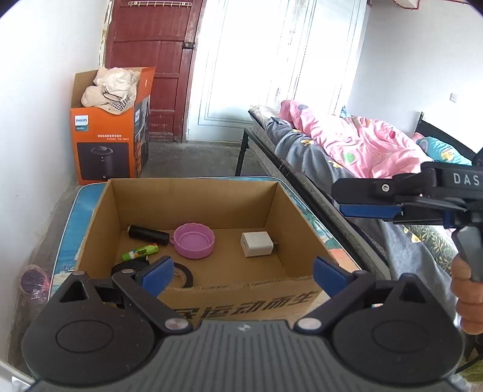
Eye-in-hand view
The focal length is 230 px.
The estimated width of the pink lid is 3.1 inches.
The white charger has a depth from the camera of 15.9 inches.
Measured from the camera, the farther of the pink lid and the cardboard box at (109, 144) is the cardboard box.
